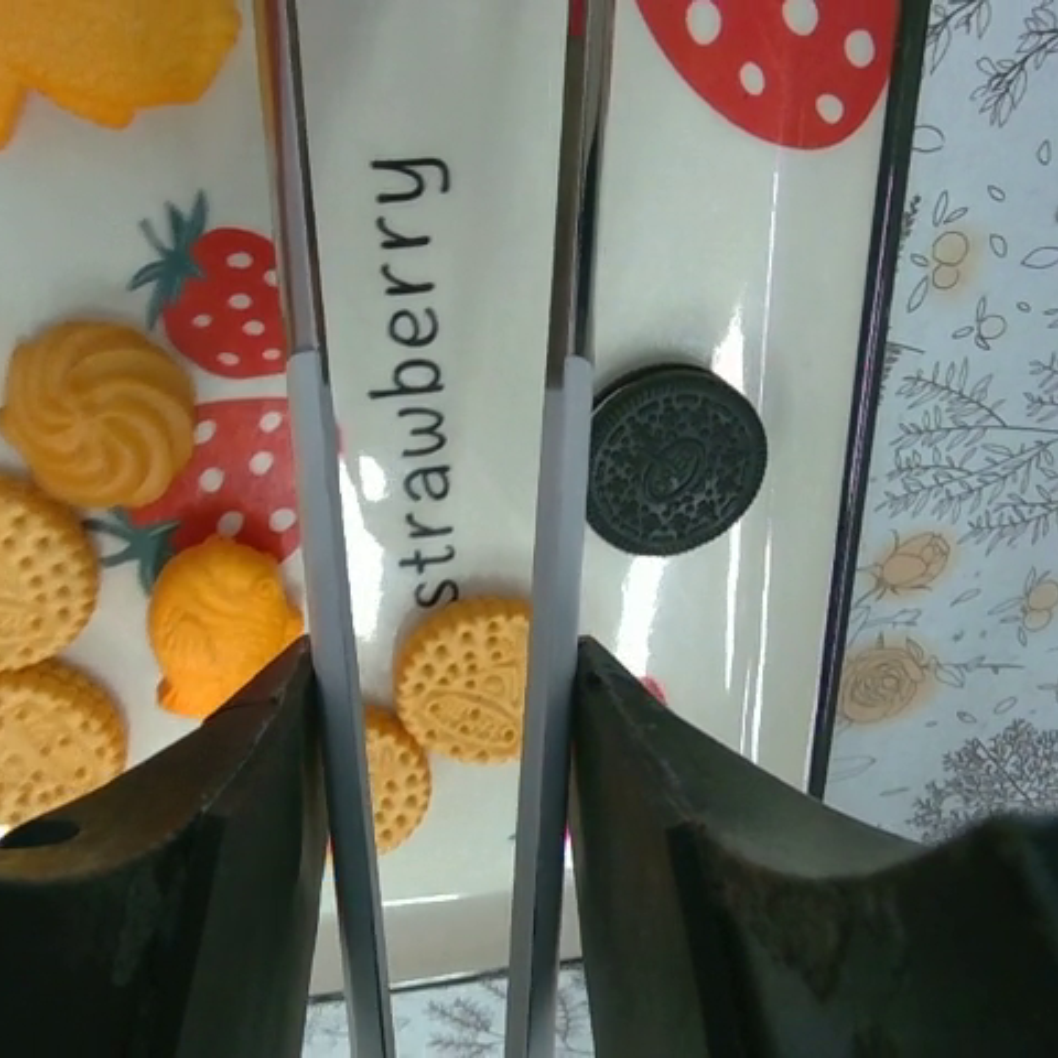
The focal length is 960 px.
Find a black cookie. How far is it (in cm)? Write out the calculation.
Location: (675, 446)
Edge pixels: (677, 366), (677, 552)
Size in pixels = 552 − 366 = 186 px
True size ≈ 4.4 cm
Depth = focal length × true size ÷ size in pixels = 960 × 4.4 ÷ 186 = 22.7 cm
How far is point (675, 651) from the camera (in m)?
0.258
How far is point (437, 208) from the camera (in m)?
0.201
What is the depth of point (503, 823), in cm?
27.8
